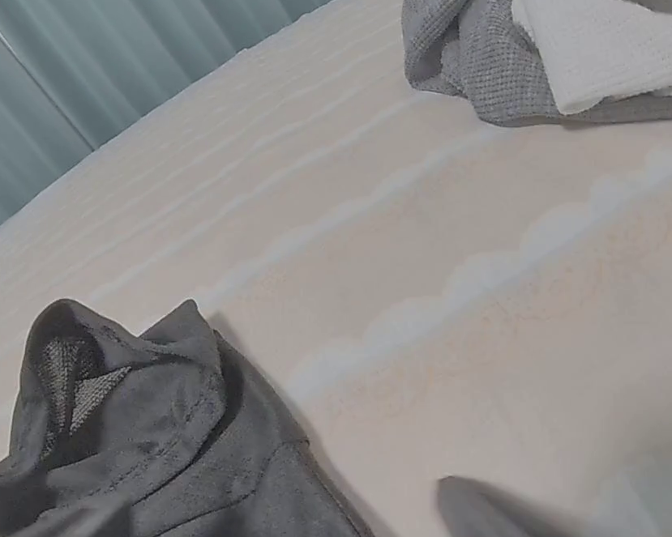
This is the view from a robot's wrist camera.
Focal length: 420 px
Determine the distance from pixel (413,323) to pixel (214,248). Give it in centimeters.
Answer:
About 14 cm
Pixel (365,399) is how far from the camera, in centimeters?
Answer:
About 11 cm
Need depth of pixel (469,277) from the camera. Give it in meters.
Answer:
About 0.13 m
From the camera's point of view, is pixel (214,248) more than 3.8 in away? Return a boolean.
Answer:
True
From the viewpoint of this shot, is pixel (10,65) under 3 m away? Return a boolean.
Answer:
True
